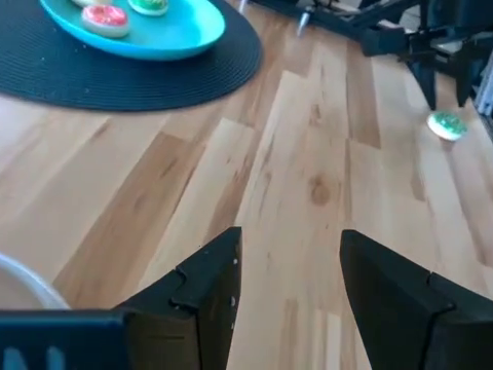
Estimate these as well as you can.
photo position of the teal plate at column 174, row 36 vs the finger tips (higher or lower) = higher
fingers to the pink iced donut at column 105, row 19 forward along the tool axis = 29.7 cm
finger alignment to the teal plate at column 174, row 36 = left: 12.8 cm, up: 9.2 cm
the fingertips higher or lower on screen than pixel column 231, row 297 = higher
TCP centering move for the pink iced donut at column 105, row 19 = left: 18.7 cm, up: 10.5 cm
